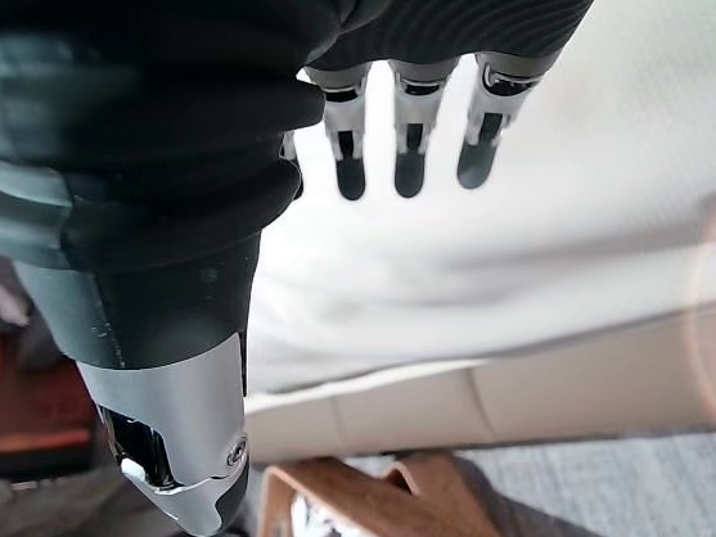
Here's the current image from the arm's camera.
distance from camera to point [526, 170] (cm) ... 26.5
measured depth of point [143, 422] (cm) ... 7.0
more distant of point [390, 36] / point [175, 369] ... point [390, 36]
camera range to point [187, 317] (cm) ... 6.3
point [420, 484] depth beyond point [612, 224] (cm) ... 35.6
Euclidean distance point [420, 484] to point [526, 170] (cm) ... 52.7
